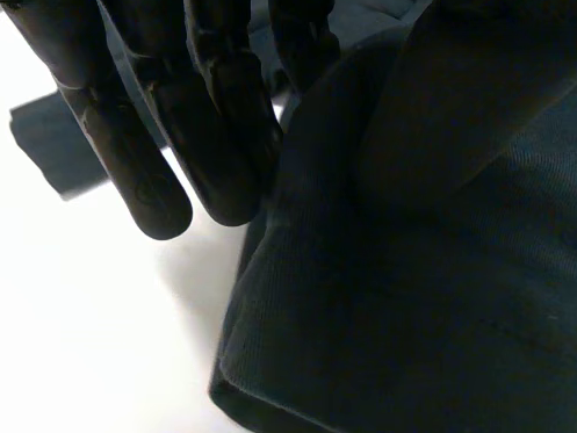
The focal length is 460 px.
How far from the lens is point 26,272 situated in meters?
0.220

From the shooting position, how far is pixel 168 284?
20.4 centimetres

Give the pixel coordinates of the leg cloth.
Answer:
(469, 332)

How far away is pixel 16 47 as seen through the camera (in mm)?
462

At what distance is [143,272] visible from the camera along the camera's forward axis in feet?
0.688

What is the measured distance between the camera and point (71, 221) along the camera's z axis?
236 millimetres
